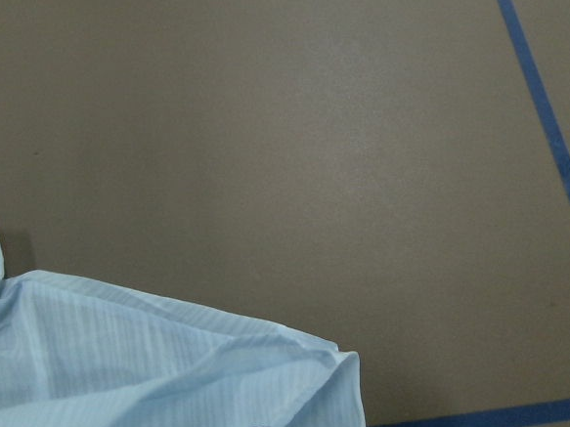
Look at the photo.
What's the straight distance from the surface at (272, 282) over to the surface at (205, 205)? A rough figure will do.
6 centimetres
Between the surface at (172, 328) and the surface at (421, 112), which is at greater depth?
the surface at (421, 112)
From where the camera sits, does the surface at (417, 389) lie nearer than the surface at (205, 205)? (Y/N)
Y
